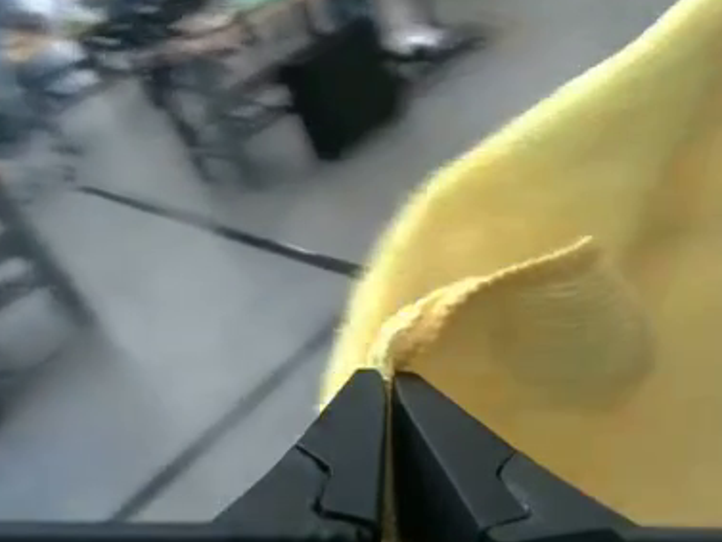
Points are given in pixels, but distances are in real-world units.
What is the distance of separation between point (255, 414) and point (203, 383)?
0.31m

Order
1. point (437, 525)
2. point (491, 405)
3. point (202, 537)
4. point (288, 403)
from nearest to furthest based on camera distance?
1. point (202, 537)
2. point (437, 525)
3. point (491, 405)
4. point (288, 403)

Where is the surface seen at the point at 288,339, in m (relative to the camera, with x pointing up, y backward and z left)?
(-0.237, -2.117, 0.250)

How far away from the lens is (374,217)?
100.90 inches

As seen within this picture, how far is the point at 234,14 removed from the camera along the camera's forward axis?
289.8 cm

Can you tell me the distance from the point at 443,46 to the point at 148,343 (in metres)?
2.35

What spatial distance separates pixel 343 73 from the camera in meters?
2.98

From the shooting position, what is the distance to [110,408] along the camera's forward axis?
2.13m

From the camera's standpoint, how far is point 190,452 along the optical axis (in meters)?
1.82

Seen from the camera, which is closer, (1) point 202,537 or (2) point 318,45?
(1) point 202,537

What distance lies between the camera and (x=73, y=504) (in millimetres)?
1800

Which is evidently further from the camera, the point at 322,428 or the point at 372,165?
the point at 372,165

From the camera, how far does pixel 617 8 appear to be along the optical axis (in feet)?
10.93

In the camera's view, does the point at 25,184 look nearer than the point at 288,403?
No

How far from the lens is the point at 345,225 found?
2601 mm

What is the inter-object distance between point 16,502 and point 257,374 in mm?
863

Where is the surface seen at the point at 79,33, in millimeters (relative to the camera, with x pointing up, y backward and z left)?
(1372, -3558, 1628)

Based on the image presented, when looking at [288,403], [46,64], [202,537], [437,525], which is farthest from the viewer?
[46,64]

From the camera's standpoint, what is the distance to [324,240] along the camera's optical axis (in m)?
2.56

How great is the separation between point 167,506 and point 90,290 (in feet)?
5.25

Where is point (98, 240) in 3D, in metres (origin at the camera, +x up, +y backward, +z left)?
(0.169, -3.391, 1.455)

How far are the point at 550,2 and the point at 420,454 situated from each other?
13.725 feet

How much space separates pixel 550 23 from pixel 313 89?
4.944ft
